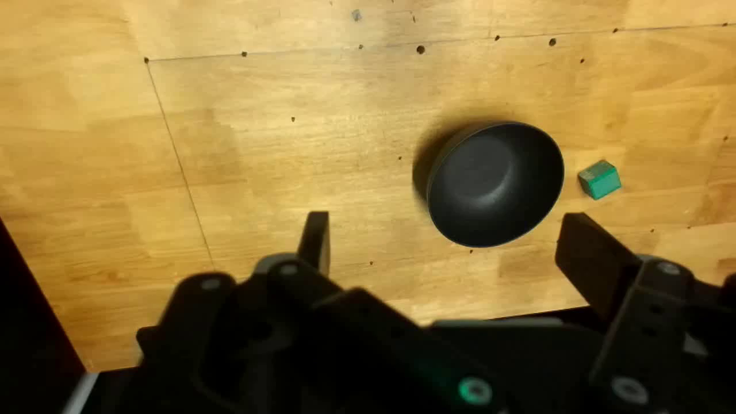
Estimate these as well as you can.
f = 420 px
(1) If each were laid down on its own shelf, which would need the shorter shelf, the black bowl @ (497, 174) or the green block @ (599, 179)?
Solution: the green block
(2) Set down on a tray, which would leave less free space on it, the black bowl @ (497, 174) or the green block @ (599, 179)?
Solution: the black bowl
